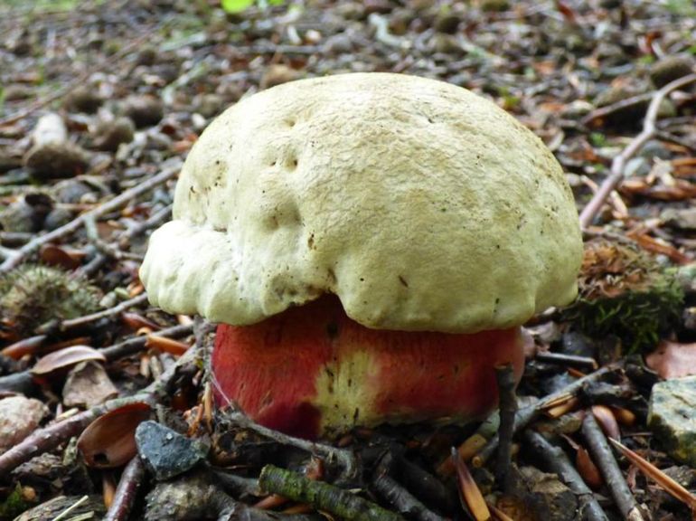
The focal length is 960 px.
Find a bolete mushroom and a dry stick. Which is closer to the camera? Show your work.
Bolete mushroom: at (364, 251), depth ≈ 24.4 cm
Dry stick: at (535, 409), depth ≈ 30.2 cm
Depths: 24.4 < 30.2
Closer: bolete mushroom
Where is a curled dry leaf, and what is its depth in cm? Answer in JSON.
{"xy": [66, 359], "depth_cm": 34.8}
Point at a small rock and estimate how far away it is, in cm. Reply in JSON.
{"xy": [167, 449], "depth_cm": 27.8}
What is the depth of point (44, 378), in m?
0.345
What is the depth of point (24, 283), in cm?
37.5
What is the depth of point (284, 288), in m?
0.252
